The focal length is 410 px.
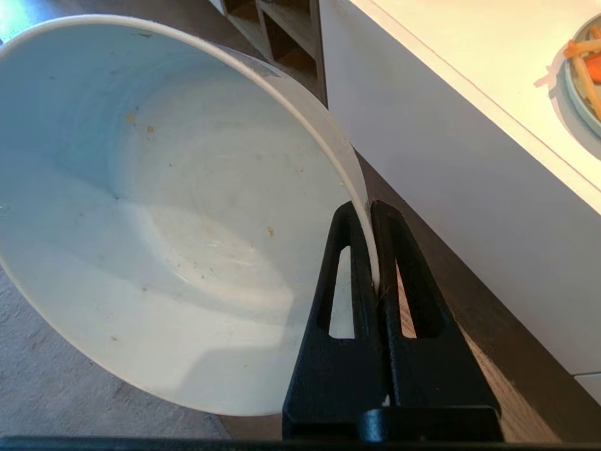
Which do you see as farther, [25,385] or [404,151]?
[25,385]

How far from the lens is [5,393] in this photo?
0.75m

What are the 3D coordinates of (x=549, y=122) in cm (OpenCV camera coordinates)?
(24.5, -10.1, 37.7)

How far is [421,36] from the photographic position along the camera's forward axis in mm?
437

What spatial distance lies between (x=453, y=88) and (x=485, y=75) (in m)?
0.04

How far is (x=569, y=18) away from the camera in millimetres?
424

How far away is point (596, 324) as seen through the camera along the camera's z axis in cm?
43.0

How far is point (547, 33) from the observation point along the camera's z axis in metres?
0.42

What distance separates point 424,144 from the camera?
0.52 m

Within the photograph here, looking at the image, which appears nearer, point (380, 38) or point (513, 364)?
point (380, 38)

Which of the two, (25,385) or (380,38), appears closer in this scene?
(380,38)

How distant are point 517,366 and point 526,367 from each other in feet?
0.05

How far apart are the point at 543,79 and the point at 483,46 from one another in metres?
0.07

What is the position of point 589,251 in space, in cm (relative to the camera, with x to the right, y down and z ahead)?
(28.4, 2.6, 37.3)

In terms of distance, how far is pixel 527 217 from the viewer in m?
0.43

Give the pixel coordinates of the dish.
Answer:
[139,207]

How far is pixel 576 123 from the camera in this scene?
373 millimetres

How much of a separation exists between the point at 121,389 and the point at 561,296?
0.71 metres
